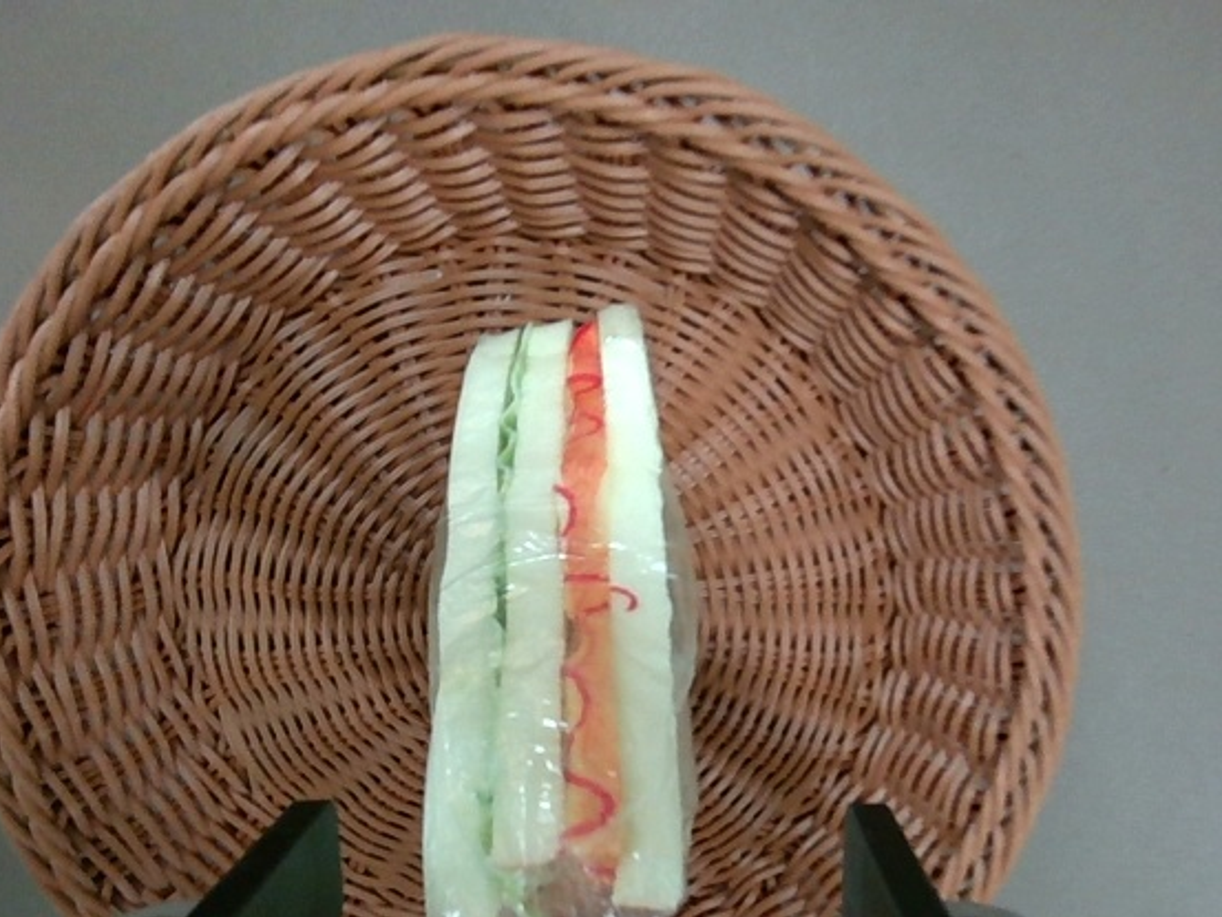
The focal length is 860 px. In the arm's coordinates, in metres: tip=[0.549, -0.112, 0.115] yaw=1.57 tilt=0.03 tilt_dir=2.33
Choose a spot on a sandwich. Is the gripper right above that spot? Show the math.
Sandwich: pixel (560, 661)
Spot straight below the gripper: (598, 816)
Gap right in the picture ≈ -0.007 m
Gap up in the picture ≈ 0.028 m
Picture right, in the arm's axes = (cos(yaw), sin(yaw)) = (cos(1.57), sin(1.57)) = (0.001, 1.000)
Picture up, in the arm's axes = (-sin(yaw), cos(yaw)) = (-1.000, 0.001)
Move = gap right · picture right + gap up · picture up = -0.007 · (0.001, 1.000) + 0.028 · (-1.000, 0.001) = (-0.028, -0.007) m
Target = tip + move = (0.549, -0.112) + (-0.028, -0.007) = (0.521, -0.119) m
Length of the move = √((-0.028)² + (-0.007)²) = 0.029 m
Lined up (within 0.02 m)? 0.029 ≥ 0.02, so no
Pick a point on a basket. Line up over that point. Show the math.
Basket: pixel (878, 445)
Spot straight below the gripper: (598, 816)
Gap right in the picture ≈ 0.079 m
Gap up in the picture ≈ 0.066 m
Picture right, in the arm's axes = (cos(yaw), sin(yaw)) = (cos(1.57), sin(1.57)) = (0.001, 1.000)
Picture up, in the arm's axes = (-sin(yaw), cos(yaw)) = (-1.000, 0.001)
Move = gap right · picture right + gap up · picture up = 0.079 · (0.001, 1.000) + 0.066 · (-1.000, 0.001) = (-0.066, 0.079) m
Target = tip + move = (0.549, -0.112) + (-0.066, 0.079) = (0.483, -0.033) m
Length of the move = √((-0.066)² + 0.079²) = 0.103 m
Already lined up (within 0.02 m)? 0.103 ≥ 0.02, so no
